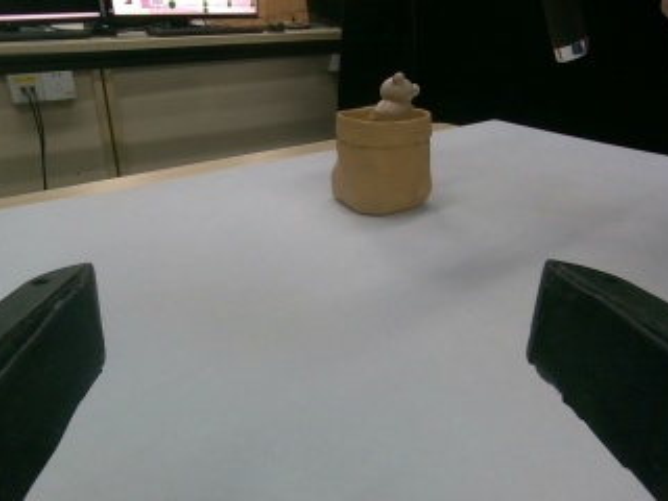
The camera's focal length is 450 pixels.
Q1. Determine the physical width of the small tan pouch-shaped cup at (385, 159). Use centimeters.
A1. 7.3

Q2. Depth reading at the small tan pouch-shaped cup at (385, 159) in centimeters?
A2. 35.6

